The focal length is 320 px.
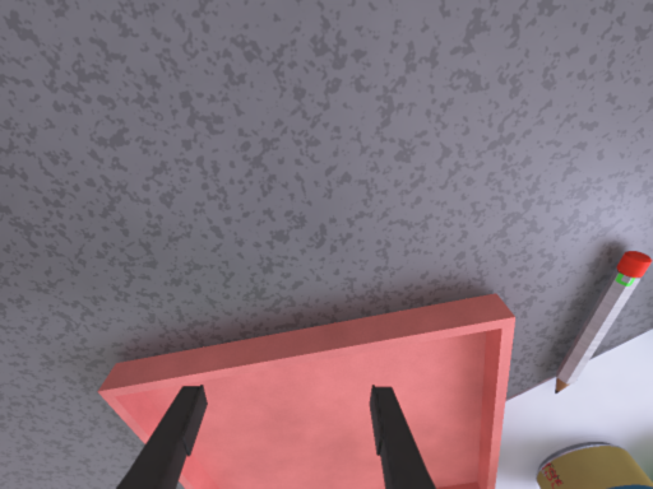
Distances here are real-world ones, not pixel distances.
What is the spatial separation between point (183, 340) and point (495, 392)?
0.542 feet

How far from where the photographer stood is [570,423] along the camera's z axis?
214mm

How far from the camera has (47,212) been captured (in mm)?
126

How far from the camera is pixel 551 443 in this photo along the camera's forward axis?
0.225 m

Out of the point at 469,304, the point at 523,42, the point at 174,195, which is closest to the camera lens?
the point at 523,42

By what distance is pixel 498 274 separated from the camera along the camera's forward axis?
15.1 centimetres

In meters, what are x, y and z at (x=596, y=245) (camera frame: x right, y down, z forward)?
(0.122, 0.000, 0.145)

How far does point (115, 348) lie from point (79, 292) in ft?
0.121

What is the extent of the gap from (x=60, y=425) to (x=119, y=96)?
8.11 inches

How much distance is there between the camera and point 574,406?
204 mm

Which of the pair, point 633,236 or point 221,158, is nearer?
point 221,158

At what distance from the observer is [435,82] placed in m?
0.109

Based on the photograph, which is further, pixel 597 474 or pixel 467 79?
pixel 597 474

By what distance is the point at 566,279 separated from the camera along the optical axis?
6.06 inches

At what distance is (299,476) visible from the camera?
0.749 feet

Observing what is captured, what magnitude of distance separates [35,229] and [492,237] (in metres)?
0.193

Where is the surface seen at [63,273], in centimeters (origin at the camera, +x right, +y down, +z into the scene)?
(-11.6, 1.3, 14.1)
